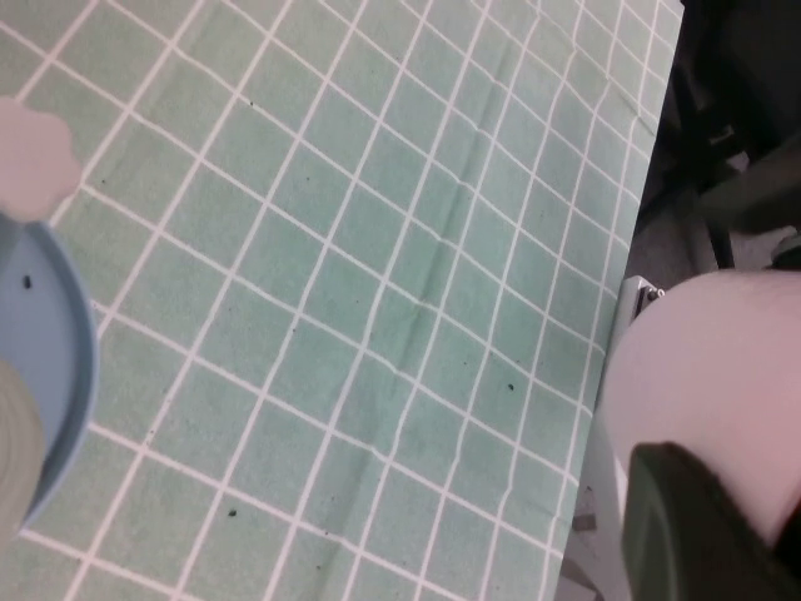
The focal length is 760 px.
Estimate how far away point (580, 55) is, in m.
0.597
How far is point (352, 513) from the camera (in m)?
0.375
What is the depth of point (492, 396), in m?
0.448
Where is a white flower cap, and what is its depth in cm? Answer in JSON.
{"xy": [40, 169], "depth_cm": 19.4}
